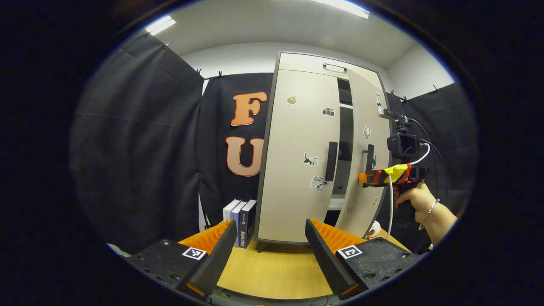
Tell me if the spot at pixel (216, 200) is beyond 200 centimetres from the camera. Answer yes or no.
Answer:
no
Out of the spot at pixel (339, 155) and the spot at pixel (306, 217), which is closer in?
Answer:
the spot at pixel (306, 217)
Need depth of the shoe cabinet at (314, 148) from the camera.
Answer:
around 45.8 centimetres
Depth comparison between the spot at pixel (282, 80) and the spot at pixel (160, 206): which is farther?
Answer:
the spot at pixel (160, 206)
